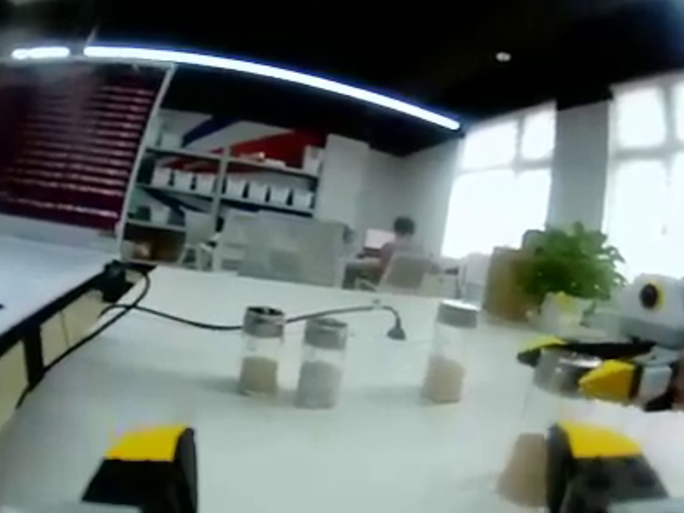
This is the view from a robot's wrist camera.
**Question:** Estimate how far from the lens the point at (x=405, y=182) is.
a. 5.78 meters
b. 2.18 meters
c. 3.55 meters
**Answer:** a

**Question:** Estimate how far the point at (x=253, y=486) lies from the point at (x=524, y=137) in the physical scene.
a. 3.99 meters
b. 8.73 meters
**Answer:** a

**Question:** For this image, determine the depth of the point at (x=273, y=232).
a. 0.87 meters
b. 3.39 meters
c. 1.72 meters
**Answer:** c

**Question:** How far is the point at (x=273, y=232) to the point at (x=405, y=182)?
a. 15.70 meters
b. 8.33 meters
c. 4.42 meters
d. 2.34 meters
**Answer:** c

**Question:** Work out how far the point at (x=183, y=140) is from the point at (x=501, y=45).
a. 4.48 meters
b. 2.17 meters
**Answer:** a

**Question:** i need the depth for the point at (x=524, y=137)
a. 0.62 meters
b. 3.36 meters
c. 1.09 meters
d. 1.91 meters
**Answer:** b

